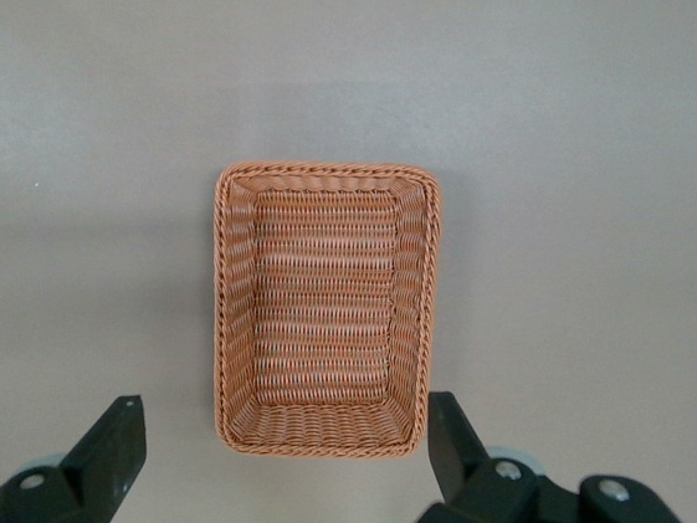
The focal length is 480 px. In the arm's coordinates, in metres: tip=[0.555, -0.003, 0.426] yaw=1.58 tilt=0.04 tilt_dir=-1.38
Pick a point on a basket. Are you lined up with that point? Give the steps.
Basket: pixel (322, 312)
Going straight down, the gripper lands at: (319, 234)
Error right in the image ≈ 0.003 m
Error up in the image ≈ -0.097 m
Image right, in the arm's axes = (cos(yaw), sin(yaw)) = (cos(1.58), sin(1.58)) = (-0.009, 1.000)
Image up, in the arm's axes = (-sin(yaw), cos(yaw)) = (-1.000, -0.009)
Move = error right × image right + error up × image up = 0.003 × (-0.009, 1.000) + (-0.097) × (-1.000, -0.009) = (0.097, 0.004) m
Goal = tip + move = (0.555, -0.003) + (0.097, 0.004) = (0.652, 0.001) m
Distance to move = √(0.097² + 0.004²) = 0.097 m
Lined up (within 0.02 m)? 0.097 ≥ 0.02, so no
